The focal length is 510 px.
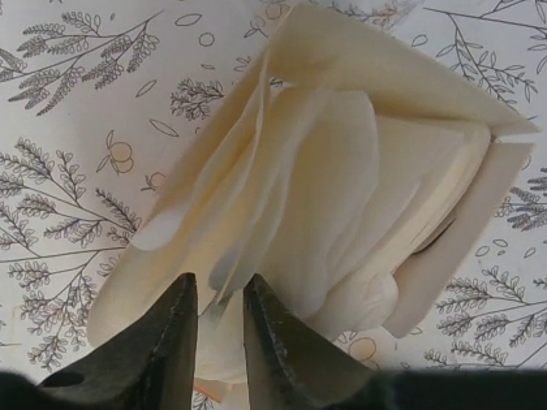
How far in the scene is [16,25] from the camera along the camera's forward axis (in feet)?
0.691

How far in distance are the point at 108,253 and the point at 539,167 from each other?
19.5cm

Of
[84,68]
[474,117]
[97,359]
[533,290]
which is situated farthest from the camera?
[533,290]

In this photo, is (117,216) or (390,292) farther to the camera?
(117,216)

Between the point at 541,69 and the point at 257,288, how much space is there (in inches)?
6.98

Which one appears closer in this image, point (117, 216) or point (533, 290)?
point (117, 216)

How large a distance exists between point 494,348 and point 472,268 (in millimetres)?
40

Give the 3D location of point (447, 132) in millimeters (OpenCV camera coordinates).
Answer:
(39, -16, 119)

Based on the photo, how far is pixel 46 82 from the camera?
0.702 ft

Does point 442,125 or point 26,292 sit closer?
point 442,125

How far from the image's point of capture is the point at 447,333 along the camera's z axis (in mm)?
241

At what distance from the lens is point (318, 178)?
12.7 cm

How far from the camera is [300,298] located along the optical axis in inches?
5.20

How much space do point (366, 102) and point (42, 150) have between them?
0.508ft

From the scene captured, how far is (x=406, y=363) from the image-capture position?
0.241 metres

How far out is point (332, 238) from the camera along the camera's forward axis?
0.412 ft

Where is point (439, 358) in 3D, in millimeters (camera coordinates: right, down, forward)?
(76, 71, 242)

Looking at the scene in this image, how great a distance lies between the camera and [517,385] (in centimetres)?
3.4

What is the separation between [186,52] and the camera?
0.218 meters

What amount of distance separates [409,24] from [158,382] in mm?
199

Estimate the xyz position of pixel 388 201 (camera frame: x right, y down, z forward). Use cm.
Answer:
(2.7, -0.1, 12.3)

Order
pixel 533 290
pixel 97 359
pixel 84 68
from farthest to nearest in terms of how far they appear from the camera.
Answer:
pixel 533 290 → pixel 84 68 → pixel 97 359

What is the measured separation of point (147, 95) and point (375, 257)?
136 millimetres
